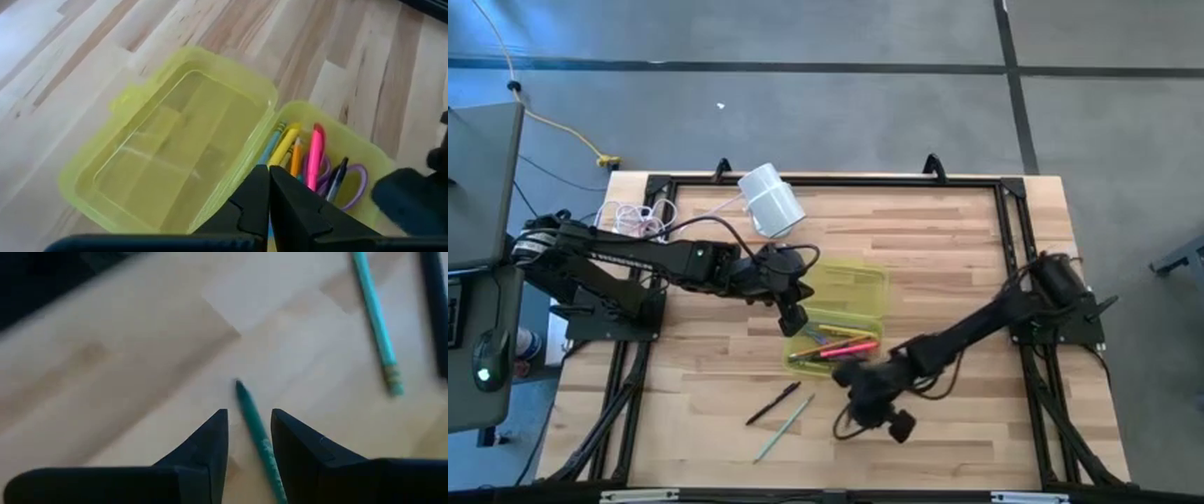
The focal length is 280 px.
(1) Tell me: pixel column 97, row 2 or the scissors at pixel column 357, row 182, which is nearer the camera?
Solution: the scissors at pixel column 357, row 182
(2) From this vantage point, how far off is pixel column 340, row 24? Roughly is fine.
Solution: 17 inches
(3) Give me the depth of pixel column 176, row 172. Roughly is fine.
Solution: 12 inches
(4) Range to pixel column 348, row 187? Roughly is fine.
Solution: 12 inches
